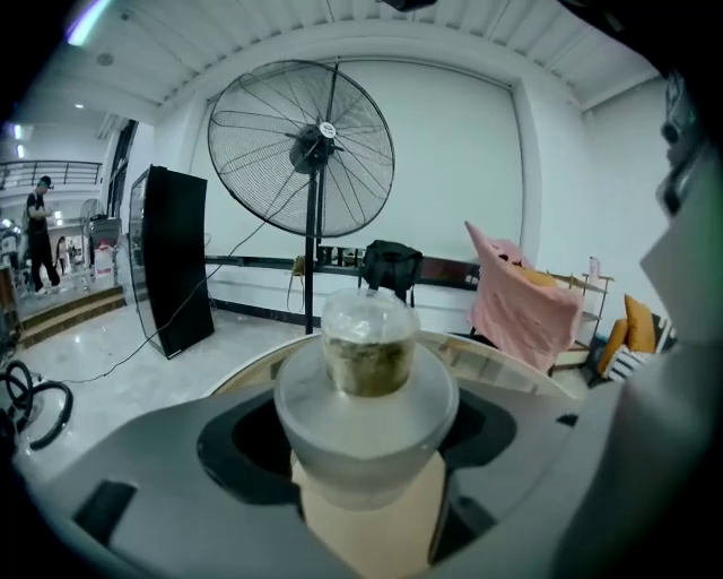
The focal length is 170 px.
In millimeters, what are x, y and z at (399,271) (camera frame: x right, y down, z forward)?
(262, -131, 1142)

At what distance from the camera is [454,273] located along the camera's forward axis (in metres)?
1.509

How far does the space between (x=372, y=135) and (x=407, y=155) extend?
75.5 cm

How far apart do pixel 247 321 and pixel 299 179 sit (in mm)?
1241

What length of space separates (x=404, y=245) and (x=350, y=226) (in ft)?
2.242

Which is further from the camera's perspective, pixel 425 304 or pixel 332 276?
pixel 332 276

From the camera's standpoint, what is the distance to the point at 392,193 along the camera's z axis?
4.057ft

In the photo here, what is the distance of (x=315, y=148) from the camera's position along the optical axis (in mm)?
546

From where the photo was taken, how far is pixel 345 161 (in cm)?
60.9

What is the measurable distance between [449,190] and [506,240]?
0.612 metres

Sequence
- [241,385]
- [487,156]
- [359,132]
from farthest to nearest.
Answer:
[487,156]
[359,132]
[241,385]

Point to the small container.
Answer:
(367, 354)

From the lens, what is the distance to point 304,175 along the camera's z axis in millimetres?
584

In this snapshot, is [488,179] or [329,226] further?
[488,179]

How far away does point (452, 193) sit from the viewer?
117.9cm

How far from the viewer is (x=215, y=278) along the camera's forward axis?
1367 millimetres

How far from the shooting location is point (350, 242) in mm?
1369

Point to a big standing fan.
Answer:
[304,147]

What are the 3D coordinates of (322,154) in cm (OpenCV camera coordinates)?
(-15.4, -55.1, 56.8)
